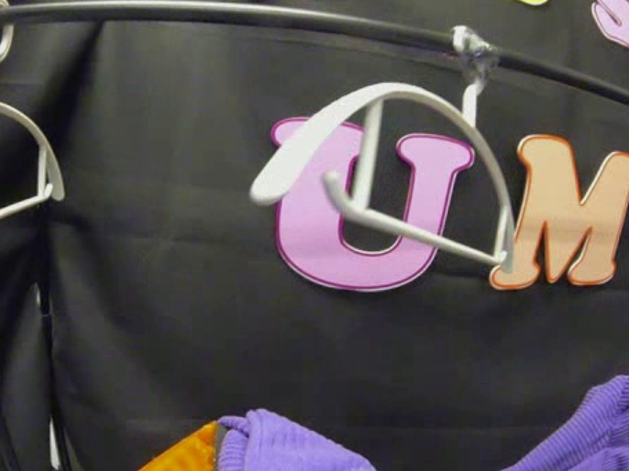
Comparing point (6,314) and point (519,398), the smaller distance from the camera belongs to point (6,314).
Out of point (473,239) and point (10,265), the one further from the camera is point (473,239).
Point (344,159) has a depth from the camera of 64.8 centimetres.
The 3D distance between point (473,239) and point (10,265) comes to 71.7 centimetres.
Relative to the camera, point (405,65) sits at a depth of 62.9 centimetres.
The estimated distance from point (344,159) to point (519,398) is 64.9 centimetres.
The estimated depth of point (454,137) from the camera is 66.2 centimetres.
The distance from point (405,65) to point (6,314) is 74.4 centimetres.
